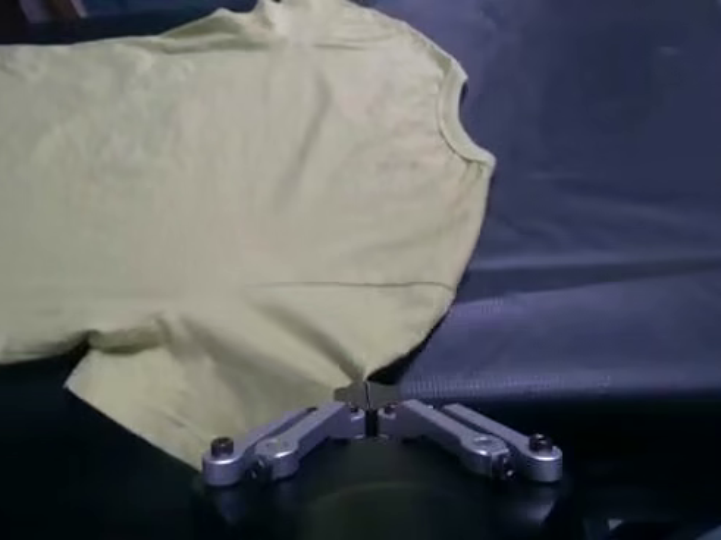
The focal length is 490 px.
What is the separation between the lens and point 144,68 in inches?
21.32

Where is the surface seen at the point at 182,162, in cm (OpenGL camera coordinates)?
(-15.4, 9.3, -41.4)

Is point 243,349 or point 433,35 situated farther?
point 433,35

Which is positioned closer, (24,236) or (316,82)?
(24,236)

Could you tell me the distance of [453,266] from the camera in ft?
1.035

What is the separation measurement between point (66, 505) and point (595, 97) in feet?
1.614

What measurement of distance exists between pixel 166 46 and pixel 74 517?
0.528 meters

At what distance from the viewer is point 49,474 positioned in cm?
25.3

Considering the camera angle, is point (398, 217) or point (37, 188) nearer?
point (398, 217)

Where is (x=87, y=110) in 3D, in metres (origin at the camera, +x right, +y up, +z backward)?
(-0.285, 0.166, -0.491)

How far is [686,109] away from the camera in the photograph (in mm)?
413

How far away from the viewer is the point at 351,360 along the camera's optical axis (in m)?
0.270

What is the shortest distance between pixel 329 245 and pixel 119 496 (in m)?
0.193

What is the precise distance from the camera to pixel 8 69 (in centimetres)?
57.5

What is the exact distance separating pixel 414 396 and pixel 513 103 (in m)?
0.299

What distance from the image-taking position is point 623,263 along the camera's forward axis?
1.028ft

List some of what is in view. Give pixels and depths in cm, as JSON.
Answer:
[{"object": "shirt", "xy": [193, 191], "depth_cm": 38.4}]

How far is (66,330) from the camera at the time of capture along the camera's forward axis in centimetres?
29.8
